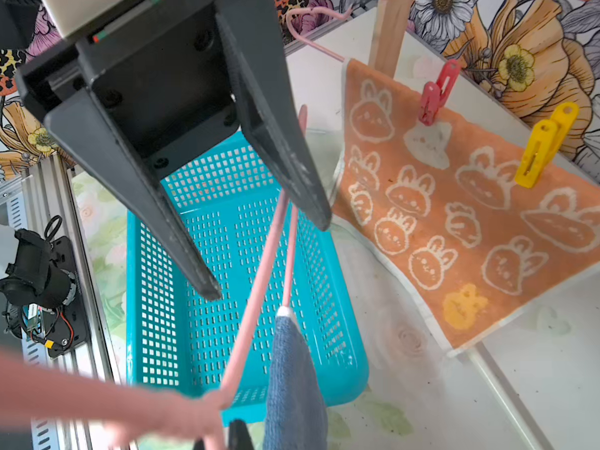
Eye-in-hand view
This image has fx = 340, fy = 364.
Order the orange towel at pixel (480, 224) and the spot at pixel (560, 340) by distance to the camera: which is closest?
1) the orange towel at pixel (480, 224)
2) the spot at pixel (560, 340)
1
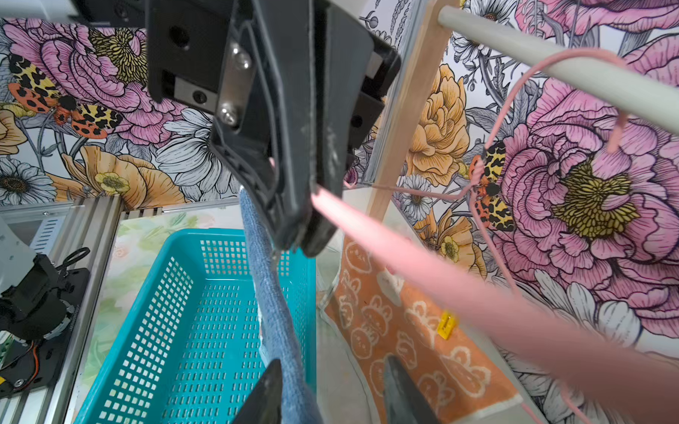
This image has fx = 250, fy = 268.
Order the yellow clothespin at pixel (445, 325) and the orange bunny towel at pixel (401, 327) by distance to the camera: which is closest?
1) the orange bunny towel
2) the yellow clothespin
2
